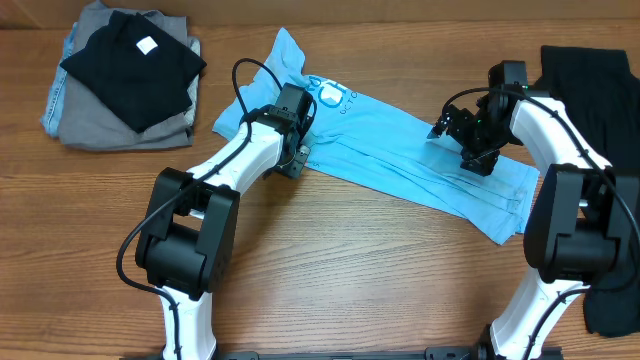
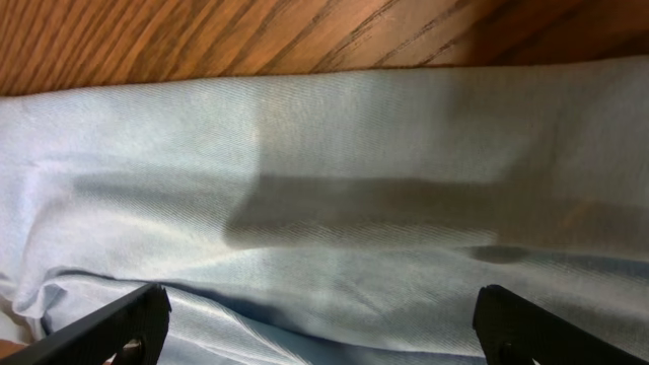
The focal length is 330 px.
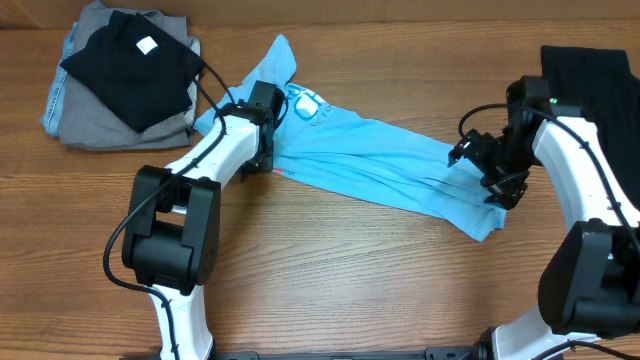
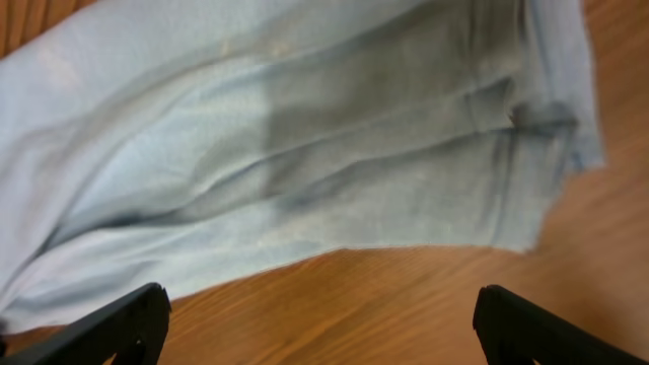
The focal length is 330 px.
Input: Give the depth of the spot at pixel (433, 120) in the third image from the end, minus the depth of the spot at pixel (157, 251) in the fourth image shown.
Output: -13.9 cm
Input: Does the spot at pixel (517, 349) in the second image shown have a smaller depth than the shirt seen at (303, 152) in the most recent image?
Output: yes
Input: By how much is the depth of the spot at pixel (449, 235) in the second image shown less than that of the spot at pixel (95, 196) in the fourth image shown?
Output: 10.7 cm
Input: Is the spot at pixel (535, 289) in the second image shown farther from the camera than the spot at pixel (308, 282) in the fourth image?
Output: no
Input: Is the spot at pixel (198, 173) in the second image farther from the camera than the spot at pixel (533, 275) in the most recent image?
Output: no
